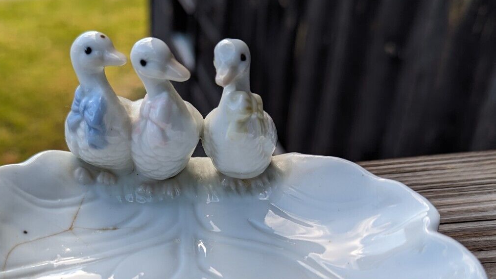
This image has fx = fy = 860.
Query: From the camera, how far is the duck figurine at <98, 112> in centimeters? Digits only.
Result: 26.9
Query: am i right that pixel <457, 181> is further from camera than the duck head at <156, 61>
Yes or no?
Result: yes
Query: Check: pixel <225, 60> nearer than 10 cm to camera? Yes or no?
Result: no
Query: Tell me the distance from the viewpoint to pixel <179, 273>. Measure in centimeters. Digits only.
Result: 26.2
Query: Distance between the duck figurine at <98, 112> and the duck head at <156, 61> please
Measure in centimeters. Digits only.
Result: 2.5
